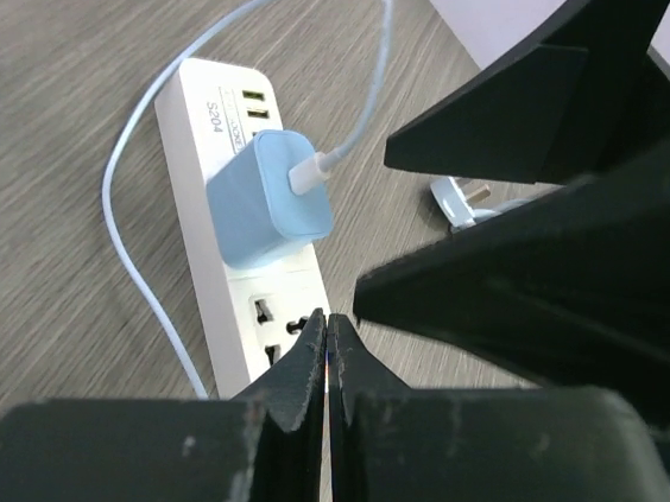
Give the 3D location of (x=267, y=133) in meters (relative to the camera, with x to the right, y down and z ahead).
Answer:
(-0.024, -0.042, 0.169)

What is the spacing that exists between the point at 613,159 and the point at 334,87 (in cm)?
19.9

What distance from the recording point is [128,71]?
222 millimetres

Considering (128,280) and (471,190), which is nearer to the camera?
(128,280)

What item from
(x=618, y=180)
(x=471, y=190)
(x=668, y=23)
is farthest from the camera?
(x=668, y=23)

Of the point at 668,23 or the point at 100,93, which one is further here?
the point at 668,23

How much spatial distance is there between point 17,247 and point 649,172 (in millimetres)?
197

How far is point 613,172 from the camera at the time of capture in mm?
90

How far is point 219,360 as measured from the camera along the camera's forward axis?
0.200 m

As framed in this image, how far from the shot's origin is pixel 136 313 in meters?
0.192

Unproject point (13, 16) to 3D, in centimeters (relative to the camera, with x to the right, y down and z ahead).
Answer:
(-13.4, -9.8, 19.6)

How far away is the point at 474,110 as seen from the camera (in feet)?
0.534

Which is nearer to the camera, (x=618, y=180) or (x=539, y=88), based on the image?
(x=618, y=180)

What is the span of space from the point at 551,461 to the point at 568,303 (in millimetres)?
80

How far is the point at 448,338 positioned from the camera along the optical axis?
0.399ft

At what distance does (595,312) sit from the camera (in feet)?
0.335

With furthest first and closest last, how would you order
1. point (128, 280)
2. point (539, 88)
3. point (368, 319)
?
1. point (128, 280)
2. point (539, 88)
3. point (368, 319)

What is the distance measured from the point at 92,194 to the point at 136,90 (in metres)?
0.059

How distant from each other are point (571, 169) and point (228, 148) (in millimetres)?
140

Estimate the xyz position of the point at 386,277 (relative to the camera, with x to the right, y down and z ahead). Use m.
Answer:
(0.013, 0.007, 0.116)

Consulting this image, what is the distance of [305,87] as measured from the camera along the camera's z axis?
11.65 inches

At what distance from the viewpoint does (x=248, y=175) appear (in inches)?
6.61

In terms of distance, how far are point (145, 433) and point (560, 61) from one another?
0.524 feet
